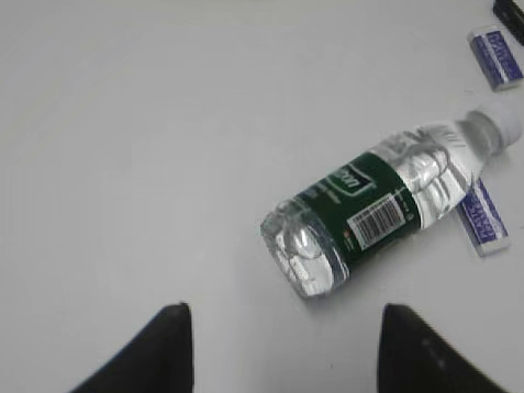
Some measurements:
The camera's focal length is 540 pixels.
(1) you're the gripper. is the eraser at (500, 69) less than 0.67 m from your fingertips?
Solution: yes
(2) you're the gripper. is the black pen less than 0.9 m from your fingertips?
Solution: yes
